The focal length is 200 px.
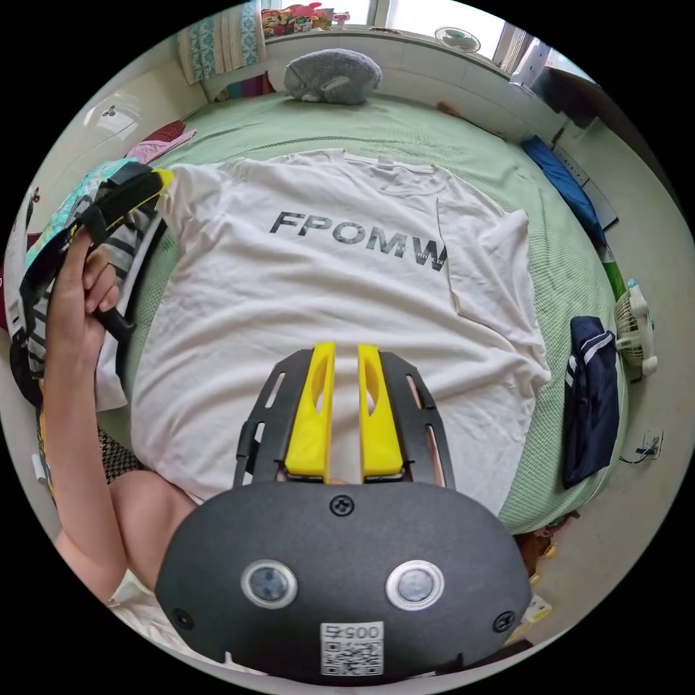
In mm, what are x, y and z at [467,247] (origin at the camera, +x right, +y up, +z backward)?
(188, 162, -258)

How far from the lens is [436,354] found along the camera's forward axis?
0.226 metres

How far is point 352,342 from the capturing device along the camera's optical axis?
0.767 feet

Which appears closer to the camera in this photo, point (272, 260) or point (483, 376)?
point (483, 376)

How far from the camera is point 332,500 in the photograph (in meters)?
0.046

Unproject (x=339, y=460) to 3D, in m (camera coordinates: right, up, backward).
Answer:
(-0.007, -0.119, -0.209)

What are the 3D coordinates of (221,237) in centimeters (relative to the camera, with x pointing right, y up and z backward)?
(-19.8, 18.3, -25.7)

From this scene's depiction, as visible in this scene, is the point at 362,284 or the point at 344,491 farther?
the point at 362,284

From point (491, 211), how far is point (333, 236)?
0.321 m

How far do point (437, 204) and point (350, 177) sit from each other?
6.32 inches

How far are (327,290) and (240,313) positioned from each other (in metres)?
0.117

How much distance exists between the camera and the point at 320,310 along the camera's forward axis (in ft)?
0.794

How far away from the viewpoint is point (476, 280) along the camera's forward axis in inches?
9.68

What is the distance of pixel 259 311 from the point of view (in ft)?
0.793

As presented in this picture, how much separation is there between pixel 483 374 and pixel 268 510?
265 mm

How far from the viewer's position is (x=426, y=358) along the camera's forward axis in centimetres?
22.6

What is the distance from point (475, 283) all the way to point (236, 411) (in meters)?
0.359

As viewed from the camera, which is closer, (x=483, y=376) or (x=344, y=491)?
(x=344, y=491)

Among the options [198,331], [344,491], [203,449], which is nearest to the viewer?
[344,491]

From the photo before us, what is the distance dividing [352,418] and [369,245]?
0.227 m

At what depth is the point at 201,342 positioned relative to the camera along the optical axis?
23.4 centimetres

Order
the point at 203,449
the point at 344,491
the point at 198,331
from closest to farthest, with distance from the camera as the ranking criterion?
the point at 344,491, the point at 203,449, the point at 198,331

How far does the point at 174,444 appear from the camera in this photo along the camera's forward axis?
8.37 inches
